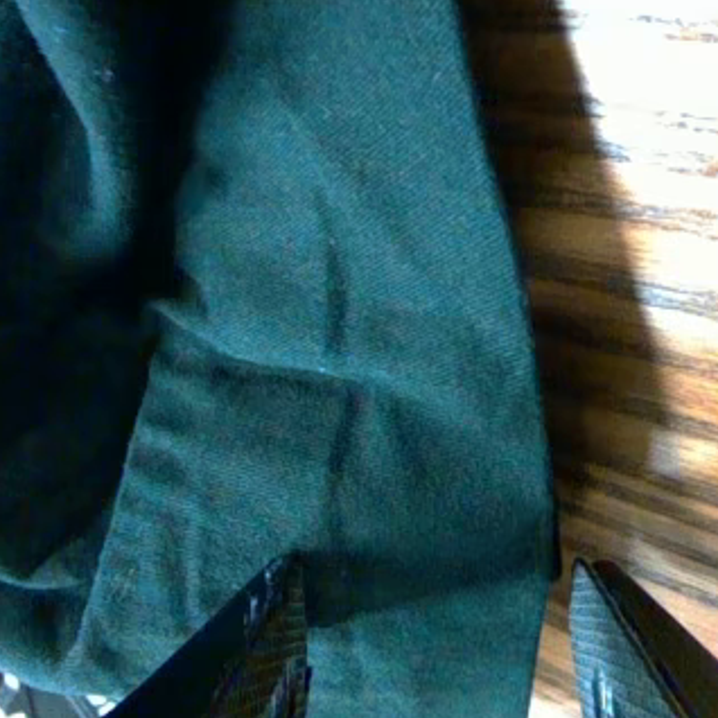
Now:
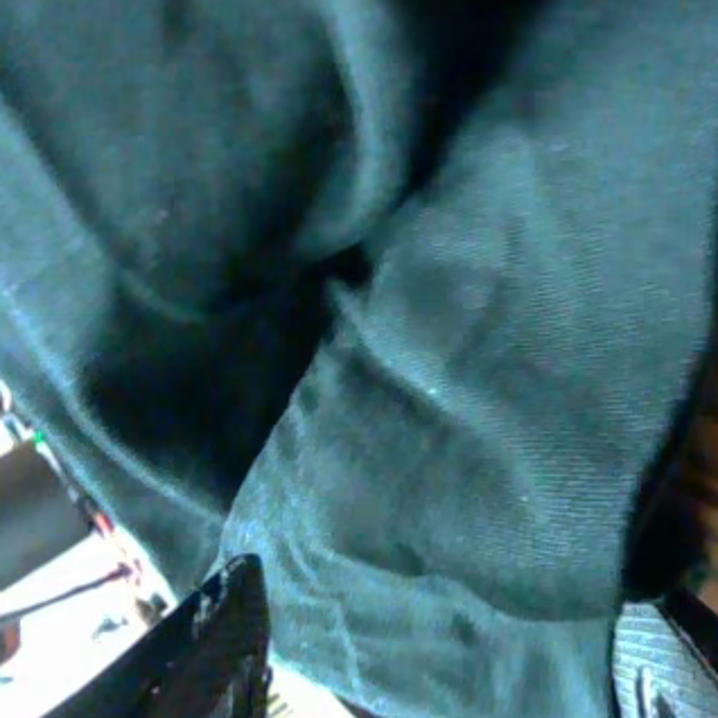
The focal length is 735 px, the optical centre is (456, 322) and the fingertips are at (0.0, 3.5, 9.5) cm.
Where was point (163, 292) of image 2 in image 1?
out of view
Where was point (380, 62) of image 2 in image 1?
[73, 25]
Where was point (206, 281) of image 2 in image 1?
out of view
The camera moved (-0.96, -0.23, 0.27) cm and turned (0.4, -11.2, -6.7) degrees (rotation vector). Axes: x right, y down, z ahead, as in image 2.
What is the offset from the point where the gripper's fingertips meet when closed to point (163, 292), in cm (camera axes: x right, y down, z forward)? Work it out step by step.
In image 1: out of view, so can't triangulate
Depth by eye ≈ 10.0 cm
Right of the camera = (x - centre x) * depth / focal length = (163 - 456) * 10.0 / 735 = -4.0 cm
Down from the camera = (y - centre y) * depth / focal length = (292 - 322) * 10.0 / 735 = -0.4 cm
From the fingertips = (right, down, depth) - fingertips = (-4.0, -0.4, 10.0) - (0.0, 3.5, 9.5) = (-4.0, -3.9, 0.5) cm
Is that point where the fingertips would close? no
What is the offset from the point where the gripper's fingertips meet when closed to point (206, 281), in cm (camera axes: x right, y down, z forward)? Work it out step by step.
In image 1: out of view, so can't triangulate
Depth by eye ≈ 10.0 cm
Right of the camera = (x - centre x) * depth / focal length = (206 - 456) * 10.0 / 735 = -3.4 cm
Down from the camera = (y - centre y) * depth / focal length = (281 - 322) * 10.0 / 735 = -0.6 cm
From the fingertips = (right, down, depth) - fingertips = (-3.4, -0.6, 10.0) - (0.0, 3.5, 9.5) = (-3.4, -4.1, 0.5) cm
Is that point where the fingertips would close? no
